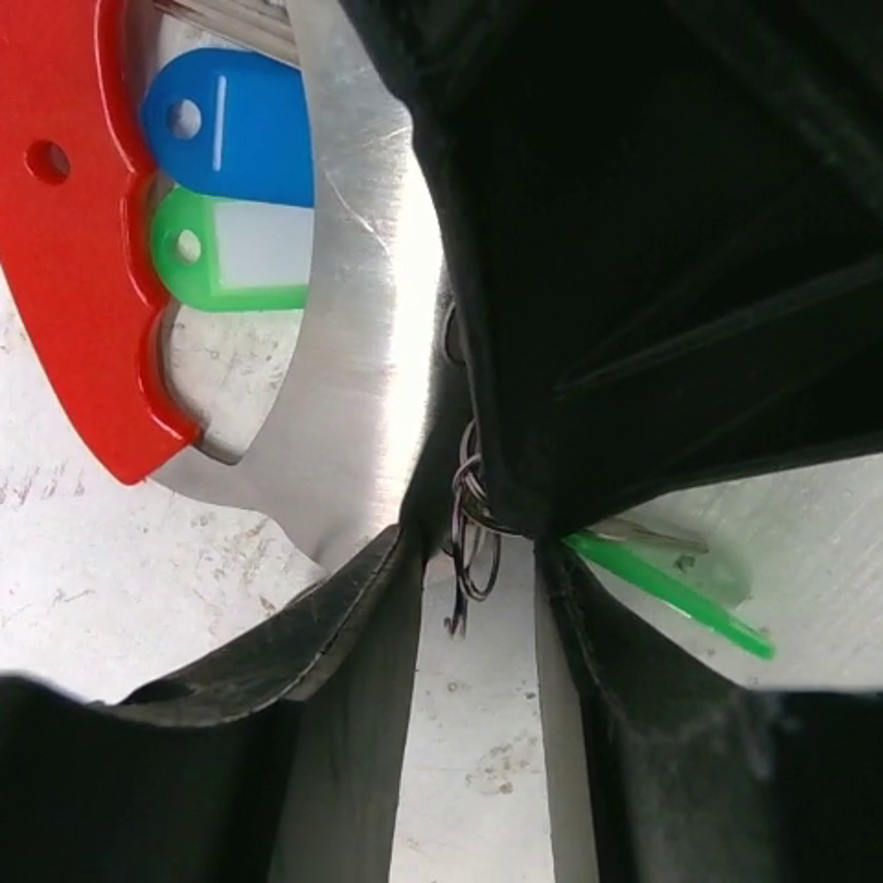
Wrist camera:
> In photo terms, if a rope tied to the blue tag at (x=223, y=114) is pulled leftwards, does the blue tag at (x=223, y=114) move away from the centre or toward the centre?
Away from the centre.
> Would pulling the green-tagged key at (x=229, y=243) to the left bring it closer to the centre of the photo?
No.
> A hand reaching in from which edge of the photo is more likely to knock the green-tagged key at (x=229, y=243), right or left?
Left.
